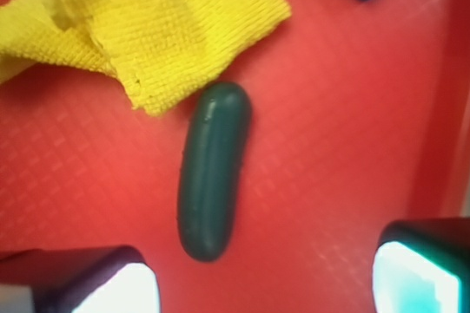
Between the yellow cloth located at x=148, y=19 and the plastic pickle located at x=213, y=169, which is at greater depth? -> My answer is the plastic pickle.
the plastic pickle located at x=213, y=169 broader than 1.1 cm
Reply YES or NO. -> YES.
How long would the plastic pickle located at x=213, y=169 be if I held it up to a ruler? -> It comes to about 7.5 cm.
